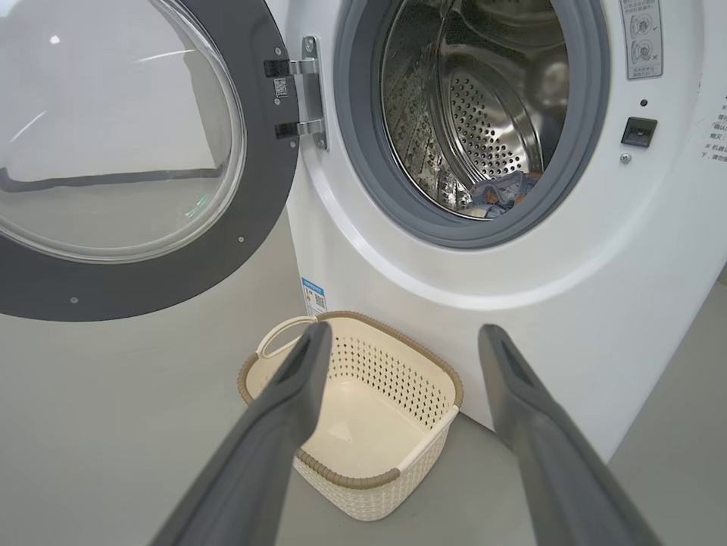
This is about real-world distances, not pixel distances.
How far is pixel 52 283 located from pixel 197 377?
0.319m

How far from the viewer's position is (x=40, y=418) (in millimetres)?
653

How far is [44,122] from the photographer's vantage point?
14.99 inches

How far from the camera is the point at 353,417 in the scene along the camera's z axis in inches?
24.00

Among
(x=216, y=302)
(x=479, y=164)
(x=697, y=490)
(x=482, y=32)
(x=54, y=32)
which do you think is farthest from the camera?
(x=216, y=302)

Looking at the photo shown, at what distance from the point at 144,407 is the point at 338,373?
336mm

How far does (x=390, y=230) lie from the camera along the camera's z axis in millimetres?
534

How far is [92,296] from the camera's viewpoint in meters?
0.484

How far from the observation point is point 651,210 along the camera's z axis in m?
0.288

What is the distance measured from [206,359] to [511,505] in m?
0.589

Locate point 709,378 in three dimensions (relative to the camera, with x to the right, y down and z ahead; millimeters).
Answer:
(627, 191, 608)

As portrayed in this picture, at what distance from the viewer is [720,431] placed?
526 millimetres

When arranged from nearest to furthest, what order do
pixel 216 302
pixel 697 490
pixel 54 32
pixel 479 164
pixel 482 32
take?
pixel 54 32
pixel 697 490
pixel 482 32
pixel 479 164
pixel 216 302

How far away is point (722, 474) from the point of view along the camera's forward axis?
1.541ft

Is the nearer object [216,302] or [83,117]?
[83,117]

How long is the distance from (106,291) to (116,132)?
200mm

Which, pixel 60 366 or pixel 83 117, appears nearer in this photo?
pixel 83 117

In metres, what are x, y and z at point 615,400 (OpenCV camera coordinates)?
(0.272, 0.138, 0.377)

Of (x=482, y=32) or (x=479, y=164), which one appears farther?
(x=479, y=164)

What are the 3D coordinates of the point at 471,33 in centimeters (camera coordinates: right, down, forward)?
(18.4, -40.8, 61.2)

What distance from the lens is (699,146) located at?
246mm

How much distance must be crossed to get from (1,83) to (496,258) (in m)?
0.526

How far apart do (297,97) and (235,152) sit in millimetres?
109
